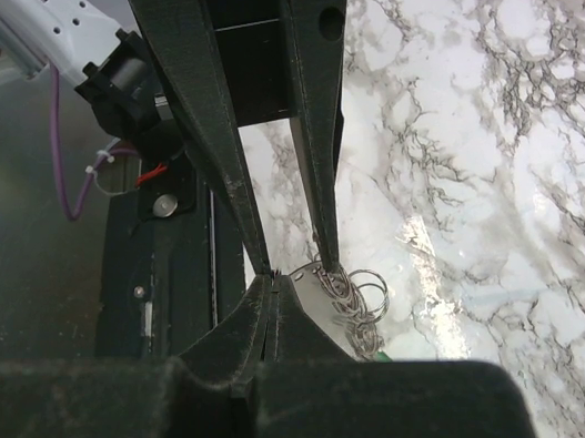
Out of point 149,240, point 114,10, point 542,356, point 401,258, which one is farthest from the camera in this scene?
point 114,10

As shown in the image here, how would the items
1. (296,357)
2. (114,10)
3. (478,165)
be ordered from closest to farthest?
(296,357) < (478,165) < (114,10)

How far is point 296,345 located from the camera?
0.280 feet

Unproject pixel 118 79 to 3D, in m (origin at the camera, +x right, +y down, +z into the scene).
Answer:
(-0.164, -0.132, 0.411)

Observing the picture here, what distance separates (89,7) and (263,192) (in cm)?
23.8

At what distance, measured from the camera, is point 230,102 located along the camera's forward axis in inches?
5.49

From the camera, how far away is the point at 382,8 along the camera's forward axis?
57.1 centimetres

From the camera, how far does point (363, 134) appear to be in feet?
1.567

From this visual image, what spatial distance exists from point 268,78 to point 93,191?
438mm

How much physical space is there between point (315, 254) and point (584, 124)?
11.26 inches

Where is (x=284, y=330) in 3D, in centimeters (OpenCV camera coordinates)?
(-0.2, 2.4, 9.4)

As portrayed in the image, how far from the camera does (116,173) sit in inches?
21.57

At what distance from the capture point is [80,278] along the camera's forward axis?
47.9cm

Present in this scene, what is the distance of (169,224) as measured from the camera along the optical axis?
0.484 metres

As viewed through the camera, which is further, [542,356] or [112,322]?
[112,322]

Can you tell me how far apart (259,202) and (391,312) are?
0.182m

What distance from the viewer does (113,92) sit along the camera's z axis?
408 millimetres

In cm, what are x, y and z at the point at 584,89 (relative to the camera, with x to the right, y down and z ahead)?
(29.2, -13.0, 43.4)

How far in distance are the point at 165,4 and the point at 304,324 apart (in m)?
0.097

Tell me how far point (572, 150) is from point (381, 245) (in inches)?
7.87

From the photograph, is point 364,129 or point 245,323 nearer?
point 245,323

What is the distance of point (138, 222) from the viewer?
49.6cm

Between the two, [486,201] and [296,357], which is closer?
[296,357]
